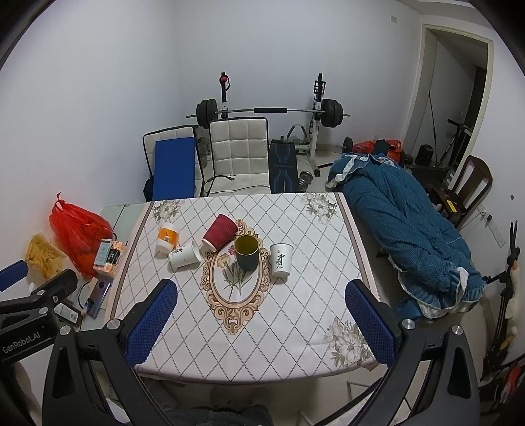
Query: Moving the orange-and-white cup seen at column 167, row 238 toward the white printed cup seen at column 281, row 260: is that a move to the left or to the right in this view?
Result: Right.
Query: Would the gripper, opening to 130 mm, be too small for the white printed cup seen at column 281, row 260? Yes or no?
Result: No.
